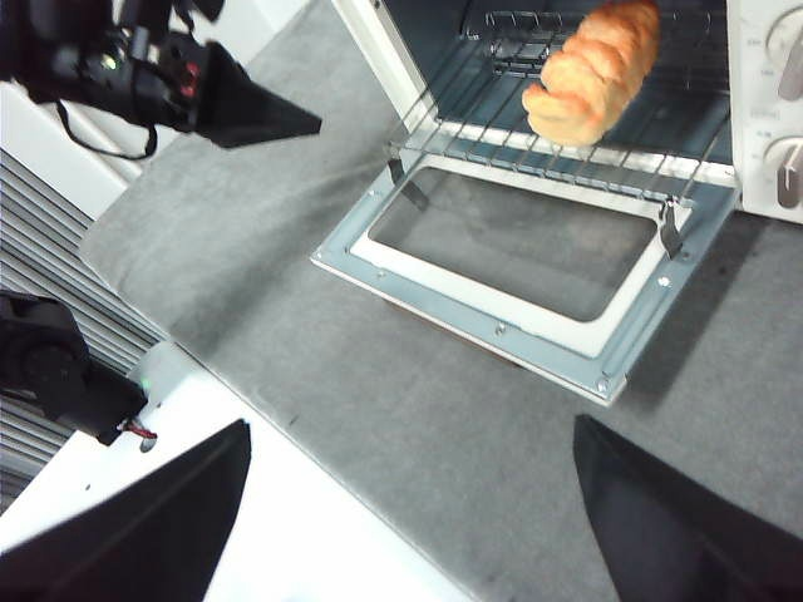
The up/down move of the end effector in its own frame that lines it up with the bread at (595, 75) is 74 millimetres up.
Moving straight along its axis, the tool tip reaches the level of the bread at (595, 75) after 270 millimetres.
The gripper's remaining advance to be level with the oven is 323 millimetres.
To reach the oven, the hand has to go right.
Relative to the jaws, the side-to-side position of the bread at (595, 75) is 112 millimetres to the right.
